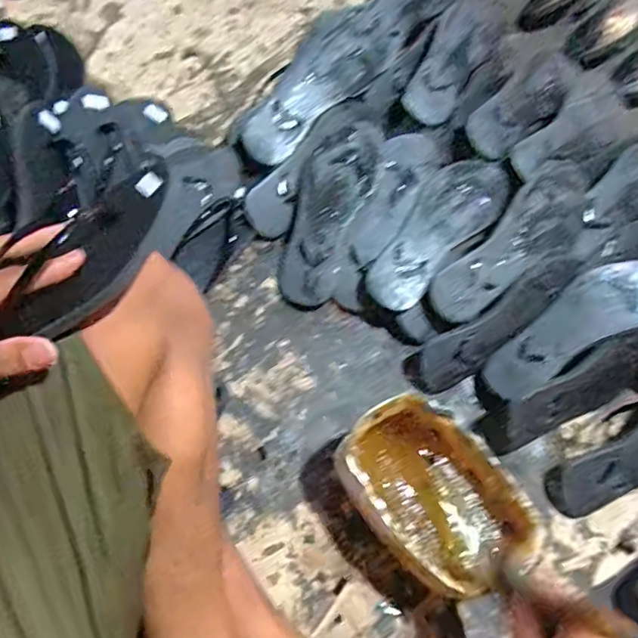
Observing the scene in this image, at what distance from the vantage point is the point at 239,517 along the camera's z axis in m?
0.589

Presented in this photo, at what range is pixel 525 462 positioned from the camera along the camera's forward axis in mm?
626

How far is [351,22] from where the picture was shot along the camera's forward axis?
29.13 inches

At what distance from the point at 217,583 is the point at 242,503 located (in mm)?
118

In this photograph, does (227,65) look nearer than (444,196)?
No

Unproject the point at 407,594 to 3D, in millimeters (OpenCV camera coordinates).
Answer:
(90, 282, 575)

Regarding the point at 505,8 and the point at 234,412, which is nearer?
the point at 234,412

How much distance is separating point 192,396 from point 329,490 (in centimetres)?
22.9

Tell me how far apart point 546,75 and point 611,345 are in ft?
1.301

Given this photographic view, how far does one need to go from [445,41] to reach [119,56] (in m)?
0.456

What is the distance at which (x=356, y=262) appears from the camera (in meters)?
0.670

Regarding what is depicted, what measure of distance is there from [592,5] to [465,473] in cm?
77.7

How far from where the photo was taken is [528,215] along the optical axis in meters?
0.666

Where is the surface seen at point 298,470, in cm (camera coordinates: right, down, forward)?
(-2.2, 16.6, 61.5)

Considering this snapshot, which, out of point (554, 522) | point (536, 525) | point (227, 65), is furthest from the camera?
point (227, 65)

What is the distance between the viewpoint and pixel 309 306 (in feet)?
2.227

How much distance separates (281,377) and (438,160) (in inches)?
13.22

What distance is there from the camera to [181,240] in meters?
0.661

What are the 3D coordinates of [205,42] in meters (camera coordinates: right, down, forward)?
(-0.166, -0.406, 0.825)

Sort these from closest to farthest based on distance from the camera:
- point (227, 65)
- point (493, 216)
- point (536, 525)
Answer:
point (536, 525) → point (493, 216) → point (227, 65)

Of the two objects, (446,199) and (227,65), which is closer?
(446,199)

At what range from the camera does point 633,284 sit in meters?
0.634

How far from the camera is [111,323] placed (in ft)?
1.293
